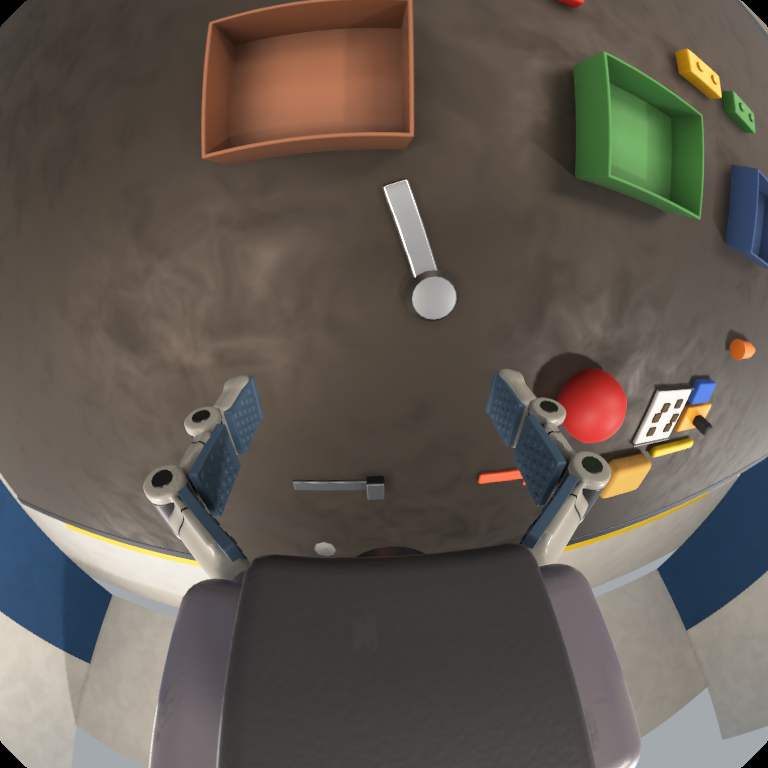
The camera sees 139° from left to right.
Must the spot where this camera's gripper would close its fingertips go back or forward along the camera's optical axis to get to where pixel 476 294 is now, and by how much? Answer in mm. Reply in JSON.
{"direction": "forward", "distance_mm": 100}

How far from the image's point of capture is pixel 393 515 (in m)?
0.384

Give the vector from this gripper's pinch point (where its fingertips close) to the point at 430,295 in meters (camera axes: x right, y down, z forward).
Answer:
(0.039, -0.070, 0.088)

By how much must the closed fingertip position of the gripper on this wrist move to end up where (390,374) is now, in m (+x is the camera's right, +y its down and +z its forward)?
(0.010, -0.012, 0.135)

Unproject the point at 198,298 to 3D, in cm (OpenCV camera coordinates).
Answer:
(-15.6, -7.2, 22.7)

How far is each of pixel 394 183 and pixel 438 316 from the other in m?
0.106

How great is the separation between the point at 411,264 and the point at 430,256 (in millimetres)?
15

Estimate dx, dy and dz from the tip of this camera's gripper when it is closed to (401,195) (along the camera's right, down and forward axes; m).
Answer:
(0.016, -0.136, 0.054)

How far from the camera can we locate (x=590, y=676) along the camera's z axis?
0.025 meters

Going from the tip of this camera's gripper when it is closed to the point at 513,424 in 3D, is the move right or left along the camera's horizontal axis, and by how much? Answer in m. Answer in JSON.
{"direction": "right", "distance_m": 0.055}

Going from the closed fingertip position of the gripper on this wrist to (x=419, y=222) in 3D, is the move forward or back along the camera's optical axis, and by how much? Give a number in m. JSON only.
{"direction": "forward", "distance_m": 0.065}

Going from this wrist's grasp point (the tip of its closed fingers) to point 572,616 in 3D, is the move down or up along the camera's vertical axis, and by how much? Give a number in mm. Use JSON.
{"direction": "down", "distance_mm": 34}

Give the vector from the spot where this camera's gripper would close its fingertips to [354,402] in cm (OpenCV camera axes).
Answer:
(-2.3, 1.3, 14.9)

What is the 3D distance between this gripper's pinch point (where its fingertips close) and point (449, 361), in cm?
14.7

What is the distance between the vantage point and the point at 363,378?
0.276 m

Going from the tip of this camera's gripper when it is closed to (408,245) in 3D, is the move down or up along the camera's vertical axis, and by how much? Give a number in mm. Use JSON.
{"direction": "up", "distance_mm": 104}

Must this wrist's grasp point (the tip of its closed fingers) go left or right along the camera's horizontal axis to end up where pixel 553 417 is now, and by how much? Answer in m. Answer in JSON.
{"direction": "right", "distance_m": 0.066}

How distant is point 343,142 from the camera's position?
0.506 ft

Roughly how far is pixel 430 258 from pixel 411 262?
1.5cm

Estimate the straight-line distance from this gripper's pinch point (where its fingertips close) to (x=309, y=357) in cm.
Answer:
13.9
